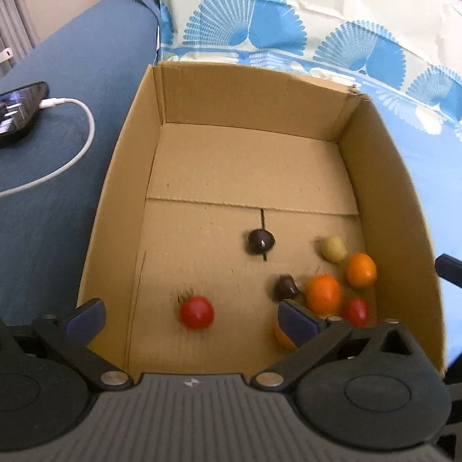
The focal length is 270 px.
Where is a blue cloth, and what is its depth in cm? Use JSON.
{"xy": [10, 258], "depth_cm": 15.8}
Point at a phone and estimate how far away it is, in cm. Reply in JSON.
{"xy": [2, 119], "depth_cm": 16.9}
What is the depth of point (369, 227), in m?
0.267
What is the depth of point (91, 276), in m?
0.163
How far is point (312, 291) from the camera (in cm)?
22.5
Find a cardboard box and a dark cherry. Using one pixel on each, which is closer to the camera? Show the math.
Cardboard box: pixel (221, 148), depth ~ 33.1 cm
Dark cherry: pixel (261, 239), depth ~ 26.2 cm
Compare the depths: 26.2 < 33.1
Closer to the camera: dark cherry
